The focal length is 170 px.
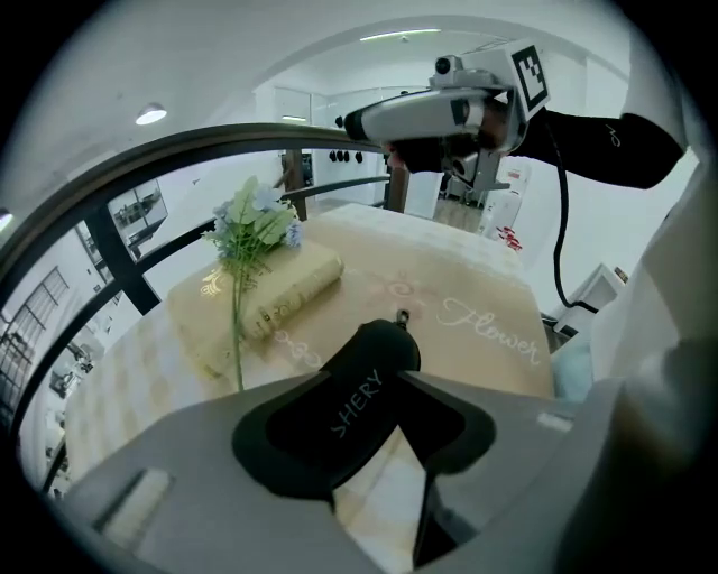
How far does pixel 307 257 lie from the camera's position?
228 mm

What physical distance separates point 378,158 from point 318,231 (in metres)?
3.44

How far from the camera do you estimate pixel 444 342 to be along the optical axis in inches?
7.20

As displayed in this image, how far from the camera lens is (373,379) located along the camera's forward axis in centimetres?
10.3

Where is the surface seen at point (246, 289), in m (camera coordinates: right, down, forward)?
(-0.131, 0.000, 0.173)

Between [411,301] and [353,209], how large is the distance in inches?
17.59

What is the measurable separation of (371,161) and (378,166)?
0.17 m

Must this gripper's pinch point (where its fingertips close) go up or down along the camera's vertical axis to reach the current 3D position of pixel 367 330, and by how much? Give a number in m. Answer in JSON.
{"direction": "up", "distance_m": 0.021}

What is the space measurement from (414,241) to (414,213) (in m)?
3.23

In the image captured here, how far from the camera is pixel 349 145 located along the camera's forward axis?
23.21 inches

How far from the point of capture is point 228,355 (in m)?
0.13

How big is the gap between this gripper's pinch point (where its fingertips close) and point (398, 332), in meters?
0.04

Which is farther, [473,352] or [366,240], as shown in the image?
[366,240]

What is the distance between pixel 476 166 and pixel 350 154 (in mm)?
3926

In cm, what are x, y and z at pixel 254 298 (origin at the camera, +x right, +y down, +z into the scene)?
(-11.5, 1.0, 16.5)

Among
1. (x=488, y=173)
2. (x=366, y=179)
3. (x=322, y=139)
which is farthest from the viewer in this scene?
(x=366, y=179)

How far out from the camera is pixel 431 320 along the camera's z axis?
0.21 metres

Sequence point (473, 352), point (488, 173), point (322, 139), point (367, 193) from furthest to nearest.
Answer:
point (367, 193) > point (322, 139) > point (473, 352) > point (488, 173)

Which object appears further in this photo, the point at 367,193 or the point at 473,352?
the point at 367,193

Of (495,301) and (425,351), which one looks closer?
(425,351)

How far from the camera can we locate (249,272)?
0.20 m

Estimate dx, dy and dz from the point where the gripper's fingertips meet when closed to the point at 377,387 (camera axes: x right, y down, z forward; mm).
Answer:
(3, 10, -10)

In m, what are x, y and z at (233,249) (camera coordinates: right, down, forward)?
(-0.180, -0.057, 0.204)

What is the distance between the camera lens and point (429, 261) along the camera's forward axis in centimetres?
31.2

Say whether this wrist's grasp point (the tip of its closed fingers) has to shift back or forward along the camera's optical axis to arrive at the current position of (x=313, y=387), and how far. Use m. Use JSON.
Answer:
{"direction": "back", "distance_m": 0.034}

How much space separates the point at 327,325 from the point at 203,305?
0.479 ft

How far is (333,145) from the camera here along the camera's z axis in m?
0.53
